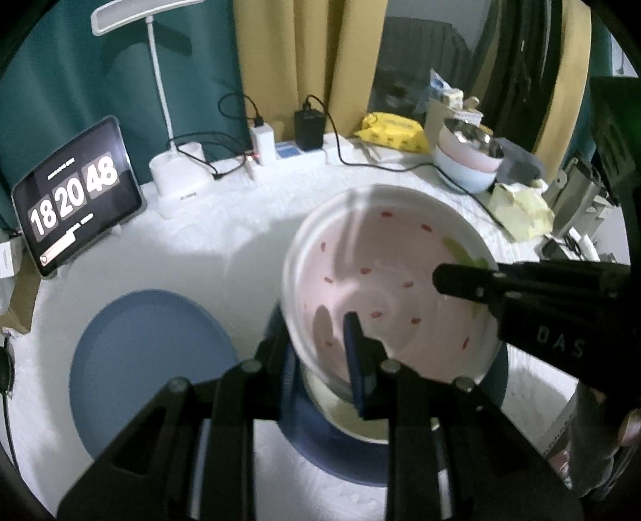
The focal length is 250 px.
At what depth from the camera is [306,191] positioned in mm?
361

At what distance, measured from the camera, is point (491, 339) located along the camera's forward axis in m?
0.100

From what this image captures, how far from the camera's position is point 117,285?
241mm

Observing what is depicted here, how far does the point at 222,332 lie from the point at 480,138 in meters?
0.477

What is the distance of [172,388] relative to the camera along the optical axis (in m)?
0.061

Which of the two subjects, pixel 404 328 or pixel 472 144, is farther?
pixel 472 144

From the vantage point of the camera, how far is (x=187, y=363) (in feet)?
0.600

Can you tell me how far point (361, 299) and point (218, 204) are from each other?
27.9 cm

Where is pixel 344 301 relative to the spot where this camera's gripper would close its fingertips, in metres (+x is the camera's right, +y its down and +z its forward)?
(0.017, -0.007, 0.027)

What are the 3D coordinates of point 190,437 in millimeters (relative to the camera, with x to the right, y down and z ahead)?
(-38, 54, 51)

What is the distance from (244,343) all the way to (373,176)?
327 millimetres

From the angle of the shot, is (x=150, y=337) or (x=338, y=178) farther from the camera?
(x=338, y=178)

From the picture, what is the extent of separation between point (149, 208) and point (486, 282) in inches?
17.64

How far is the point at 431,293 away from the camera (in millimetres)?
153

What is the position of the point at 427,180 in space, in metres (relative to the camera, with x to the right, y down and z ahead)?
(0.194, -0.141, 0.394)

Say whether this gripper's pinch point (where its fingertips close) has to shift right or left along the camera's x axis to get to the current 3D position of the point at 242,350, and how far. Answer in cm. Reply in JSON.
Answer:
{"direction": "left", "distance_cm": 7.2}

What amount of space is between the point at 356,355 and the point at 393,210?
93 millimetres

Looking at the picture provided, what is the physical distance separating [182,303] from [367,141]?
40.0 centimetres

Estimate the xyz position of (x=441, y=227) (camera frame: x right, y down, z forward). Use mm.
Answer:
(76, -19, 138)

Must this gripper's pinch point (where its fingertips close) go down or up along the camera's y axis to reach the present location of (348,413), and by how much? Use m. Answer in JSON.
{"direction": "down", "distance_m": 0.059}

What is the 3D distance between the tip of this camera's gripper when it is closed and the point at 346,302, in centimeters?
3.3

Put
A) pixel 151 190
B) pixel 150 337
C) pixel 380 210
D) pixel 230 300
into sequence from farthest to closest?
pixel 151 190
pixel 230 300
pixel 150 337
pixel 380 210

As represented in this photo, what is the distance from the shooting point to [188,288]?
25.0 cm

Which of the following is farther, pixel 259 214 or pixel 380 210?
pixel 259 214

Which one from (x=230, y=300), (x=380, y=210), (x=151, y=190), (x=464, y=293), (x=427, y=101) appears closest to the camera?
(x=464, y=293)

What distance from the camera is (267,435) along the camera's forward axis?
162 millimetres

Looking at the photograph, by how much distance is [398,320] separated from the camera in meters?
0.154
